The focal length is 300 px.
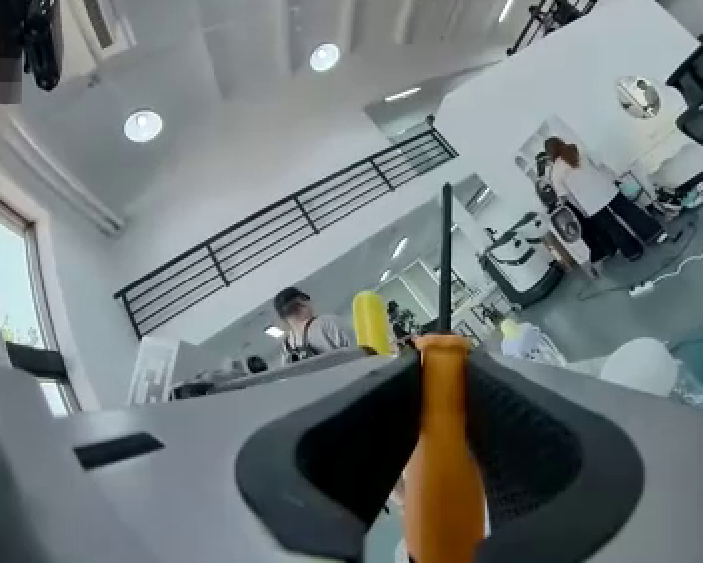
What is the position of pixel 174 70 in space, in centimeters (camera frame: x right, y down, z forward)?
(-306.5, -308.2, 402.9)

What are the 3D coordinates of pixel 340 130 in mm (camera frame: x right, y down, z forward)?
(-308, -2679, 5101)

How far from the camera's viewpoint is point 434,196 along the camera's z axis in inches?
189.74

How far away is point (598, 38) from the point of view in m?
1.834

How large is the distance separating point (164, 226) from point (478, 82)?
5.361 meters

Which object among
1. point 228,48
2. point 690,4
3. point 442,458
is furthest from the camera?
point 228,48

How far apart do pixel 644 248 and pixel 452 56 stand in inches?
238.40

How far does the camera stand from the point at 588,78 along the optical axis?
2195 mm

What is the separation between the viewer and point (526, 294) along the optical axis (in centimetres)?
371.1

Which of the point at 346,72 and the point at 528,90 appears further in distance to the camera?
the point at 346,72

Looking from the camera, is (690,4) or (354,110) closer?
(690,4)

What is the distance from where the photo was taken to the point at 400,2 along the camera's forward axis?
171.27 inches

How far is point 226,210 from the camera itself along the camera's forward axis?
4.701 m

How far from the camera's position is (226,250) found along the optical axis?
4589mm

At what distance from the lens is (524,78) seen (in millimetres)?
2933

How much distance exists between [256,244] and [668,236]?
5167 mm

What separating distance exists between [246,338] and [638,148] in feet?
20.251

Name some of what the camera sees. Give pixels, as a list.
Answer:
- orange screwdriver (442, 482)
